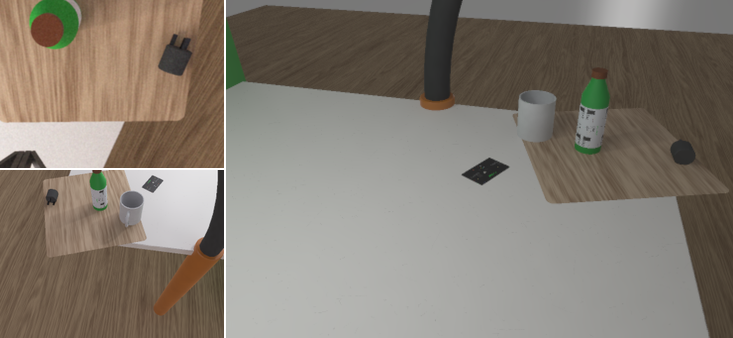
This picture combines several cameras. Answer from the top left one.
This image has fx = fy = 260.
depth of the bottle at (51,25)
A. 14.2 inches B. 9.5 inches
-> B
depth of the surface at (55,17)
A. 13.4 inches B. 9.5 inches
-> B
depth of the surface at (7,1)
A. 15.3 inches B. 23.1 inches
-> A
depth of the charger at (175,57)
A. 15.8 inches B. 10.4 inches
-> A
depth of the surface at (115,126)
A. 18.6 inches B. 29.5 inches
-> A
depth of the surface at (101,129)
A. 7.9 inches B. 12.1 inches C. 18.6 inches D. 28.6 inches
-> C
